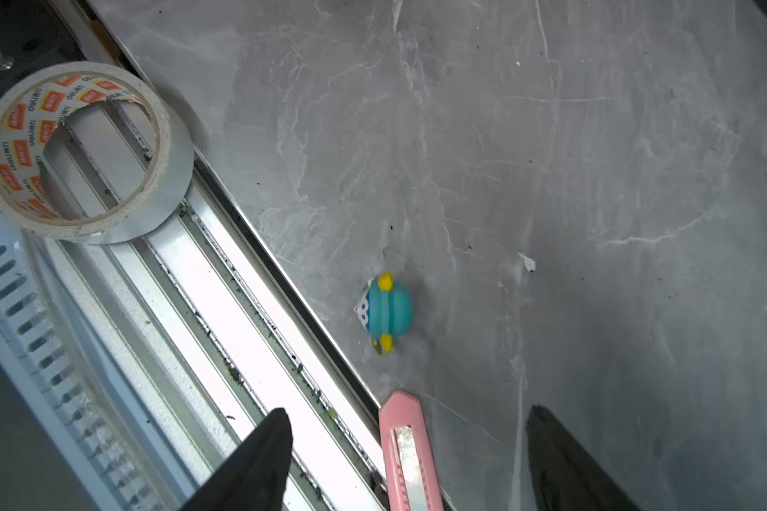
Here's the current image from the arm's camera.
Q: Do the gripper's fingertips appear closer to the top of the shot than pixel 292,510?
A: yes
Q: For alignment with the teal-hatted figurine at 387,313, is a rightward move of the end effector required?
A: no
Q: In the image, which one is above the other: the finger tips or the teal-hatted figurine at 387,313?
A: the teal-hatted figurine at 387,313
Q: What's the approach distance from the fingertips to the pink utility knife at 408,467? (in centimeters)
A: 5.3cm
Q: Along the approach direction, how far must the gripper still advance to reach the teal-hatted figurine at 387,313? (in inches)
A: 2.6in
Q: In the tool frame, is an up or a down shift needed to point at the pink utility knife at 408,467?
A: down
